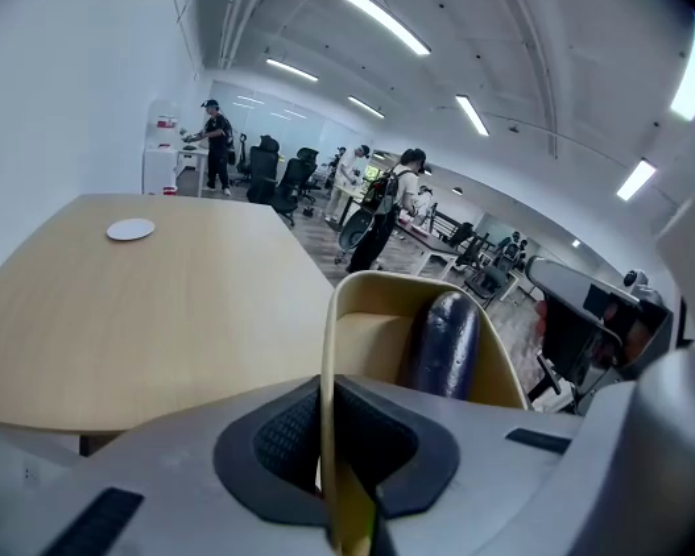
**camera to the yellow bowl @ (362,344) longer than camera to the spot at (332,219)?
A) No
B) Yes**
A)

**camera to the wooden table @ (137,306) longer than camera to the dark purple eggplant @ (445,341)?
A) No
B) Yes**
B)

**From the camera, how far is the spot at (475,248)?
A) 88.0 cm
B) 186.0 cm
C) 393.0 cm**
C)

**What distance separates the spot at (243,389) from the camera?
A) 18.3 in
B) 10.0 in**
B)

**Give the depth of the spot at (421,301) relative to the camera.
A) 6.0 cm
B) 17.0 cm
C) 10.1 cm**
B)

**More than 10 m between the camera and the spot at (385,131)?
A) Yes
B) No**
B)

